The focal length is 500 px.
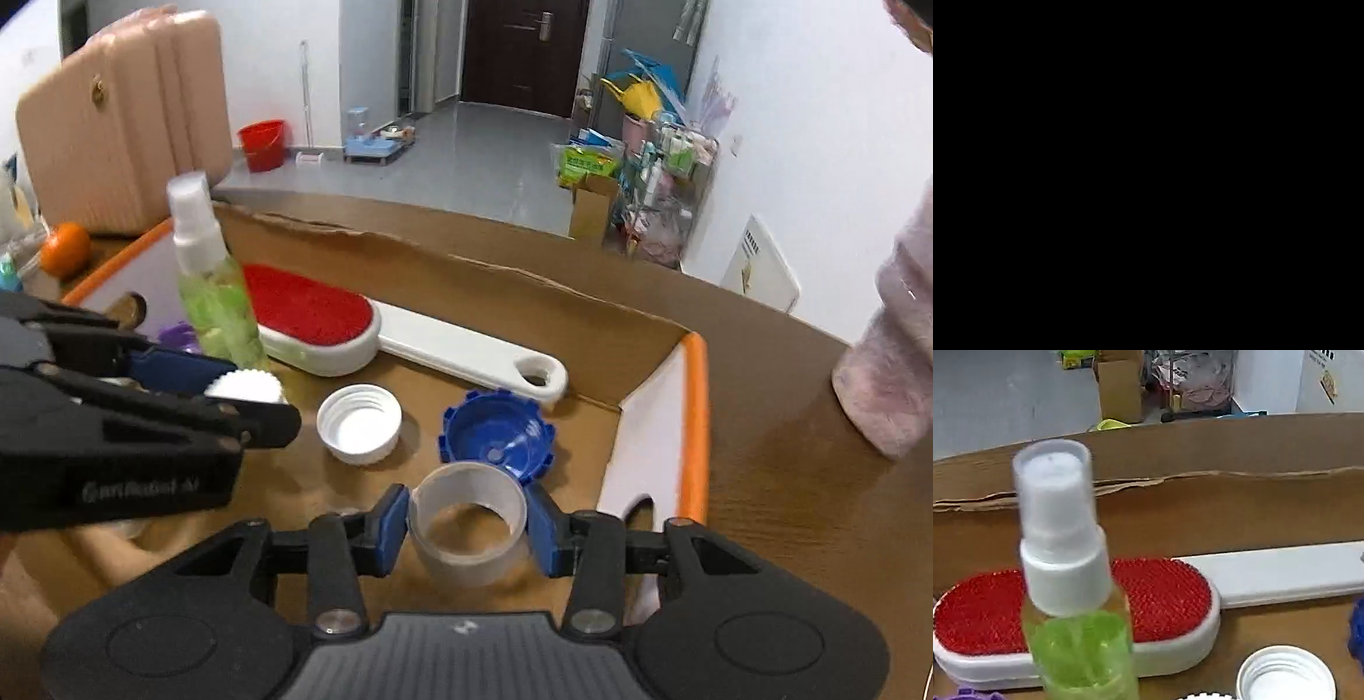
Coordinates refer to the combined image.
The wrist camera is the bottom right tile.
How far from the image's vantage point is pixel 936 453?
74.48 inches

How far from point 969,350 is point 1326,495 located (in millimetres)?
3104

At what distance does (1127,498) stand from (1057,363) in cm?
249.7

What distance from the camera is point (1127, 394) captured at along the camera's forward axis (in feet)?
6.02

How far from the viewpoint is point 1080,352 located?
232.7cm

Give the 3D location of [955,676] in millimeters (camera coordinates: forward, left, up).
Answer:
(188, 81, -59)

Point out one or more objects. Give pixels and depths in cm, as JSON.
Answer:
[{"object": "spray bottle", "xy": [1079, 657], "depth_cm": 13.0}]

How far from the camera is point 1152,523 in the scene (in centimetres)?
21.6

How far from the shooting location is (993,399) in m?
2.24

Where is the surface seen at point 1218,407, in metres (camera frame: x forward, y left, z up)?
(1.900, -0.264, 0.462)

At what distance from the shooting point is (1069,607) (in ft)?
0.39

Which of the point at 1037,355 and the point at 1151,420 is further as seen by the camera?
the point at 1037,355

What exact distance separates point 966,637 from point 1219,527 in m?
0.12

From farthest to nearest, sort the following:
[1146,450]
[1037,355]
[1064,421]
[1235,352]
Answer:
[1037,355]
[1064,421]
[1235,352]
[1146,450]

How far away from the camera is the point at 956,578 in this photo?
219 mm

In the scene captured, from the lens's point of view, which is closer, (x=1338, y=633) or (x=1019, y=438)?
(x=1338, y=633)

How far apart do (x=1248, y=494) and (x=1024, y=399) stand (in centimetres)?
216.5

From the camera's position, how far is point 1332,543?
232mm
